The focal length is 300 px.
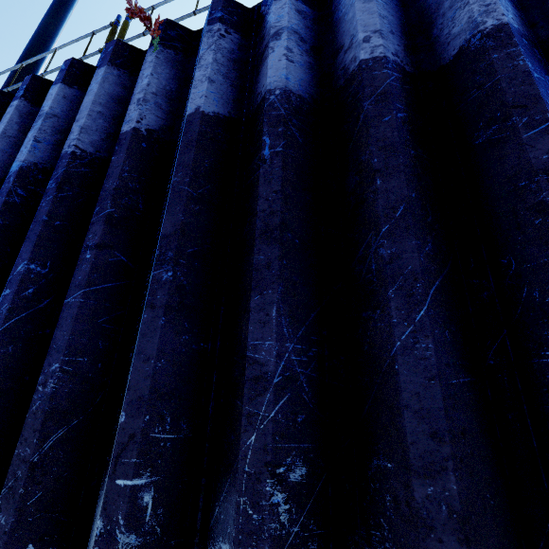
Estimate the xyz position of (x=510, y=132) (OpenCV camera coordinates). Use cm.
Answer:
(87, -52, 112)

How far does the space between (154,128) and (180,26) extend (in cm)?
112

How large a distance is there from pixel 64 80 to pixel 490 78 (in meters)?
3.12

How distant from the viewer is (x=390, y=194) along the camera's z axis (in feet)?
3.80

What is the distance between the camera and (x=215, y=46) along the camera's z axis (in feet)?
6.63

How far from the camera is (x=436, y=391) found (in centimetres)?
86

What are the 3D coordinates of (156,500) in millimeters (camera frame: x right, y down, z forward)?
(-408, 783, 1038)

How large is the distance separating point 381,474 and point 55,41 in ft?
28.1

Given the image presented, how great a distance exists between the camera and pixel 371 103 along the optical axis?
54.1 inches

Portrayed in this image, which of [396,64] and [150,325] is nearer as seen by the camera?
[150,325]

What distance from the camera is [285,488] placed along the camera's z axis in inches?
35.7

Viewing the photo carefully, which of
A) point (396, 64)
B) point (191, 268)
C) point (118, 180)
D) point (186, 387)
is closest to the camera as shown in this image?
point (186, 387)

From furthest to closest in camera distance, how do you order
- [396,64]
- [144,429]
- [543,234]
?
[396,64], [144,429], [543,234]

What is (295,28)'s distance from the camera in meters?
1.87

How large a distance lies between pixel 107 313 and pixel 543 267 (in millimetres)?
1758

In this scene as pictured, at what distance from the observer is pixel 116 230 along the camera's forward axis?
166cm

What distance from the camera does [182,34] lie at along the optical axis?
2428mm

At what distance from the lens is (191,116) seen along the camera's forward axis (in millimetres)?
1777

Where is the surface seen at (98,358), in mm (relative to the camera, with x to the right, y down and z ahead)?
(-819, 392, 1407)

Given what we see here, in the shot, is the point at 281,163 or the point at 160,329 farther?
the point at 281,163

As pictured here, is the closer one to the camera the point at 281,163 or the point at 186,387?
the point at 186,387

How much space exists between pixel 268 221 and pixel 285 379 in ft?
2.09

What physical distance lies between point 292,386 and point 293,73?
1.64 metres
